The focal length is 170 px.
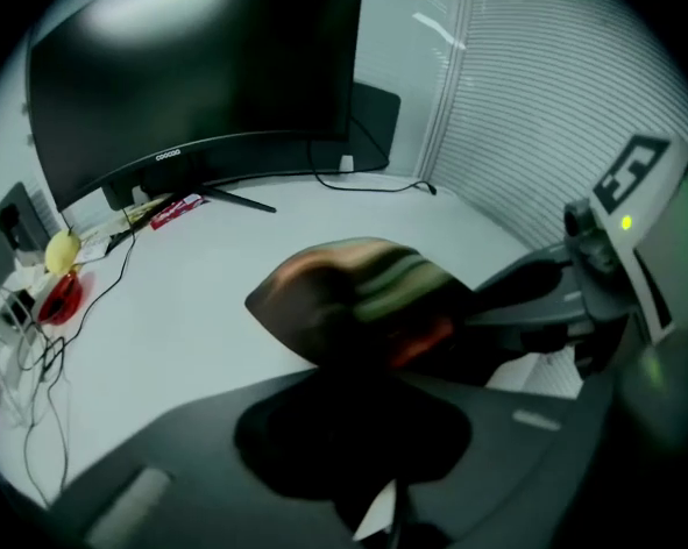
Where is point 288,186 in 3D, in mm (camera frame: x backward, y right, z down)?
(-351, -120, -193)

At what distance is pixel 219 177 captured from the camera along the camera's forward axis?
32.5cm

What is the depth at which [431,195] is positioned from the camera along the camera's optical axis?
447 mm

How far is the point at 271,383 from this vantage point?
10.5cm

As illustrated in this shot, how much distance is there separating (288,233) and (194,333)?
0.534 ft

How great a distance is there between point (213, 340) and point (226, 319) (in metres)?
0.021

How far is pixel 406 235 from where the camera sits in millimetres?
268

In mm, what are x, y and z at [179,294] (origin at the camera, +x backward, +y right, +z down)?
(-135, -164, 19)

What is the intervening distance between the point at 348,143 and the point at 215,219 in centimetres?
37.3

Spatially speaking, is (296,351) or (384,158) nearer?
(296,351)

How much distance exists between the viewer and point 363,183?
0.433 metres

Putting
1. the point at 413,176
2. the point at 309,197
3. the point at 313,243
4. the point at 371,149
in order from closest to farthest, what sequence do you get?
the point at 313,243
the point at 309,197
the point at 371,149
the point at 413,176

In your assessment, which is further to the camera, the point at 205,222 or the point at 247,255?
the point at 205,222

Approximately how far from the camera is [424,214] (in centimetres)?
34.0

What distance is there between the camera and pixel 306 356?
0.404ft

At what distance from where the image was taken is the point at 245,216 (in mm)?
247

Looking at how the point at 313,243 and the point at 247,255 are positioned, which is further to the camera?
the point at 313,243

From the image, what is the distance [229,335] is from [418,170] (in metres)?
0.757

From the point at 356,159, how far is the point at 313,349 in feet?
1.630

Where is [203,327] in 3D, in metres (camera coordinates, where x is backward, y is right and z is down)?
(-0.120, -0.119, 0.044)

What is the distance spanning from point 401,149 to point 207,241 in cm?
62.8

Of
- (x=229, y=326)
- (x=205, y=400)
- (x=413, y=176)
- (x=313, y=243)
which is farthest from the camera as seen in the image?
(x=413, y=176)

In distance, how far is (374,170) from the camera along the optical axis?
0.486m
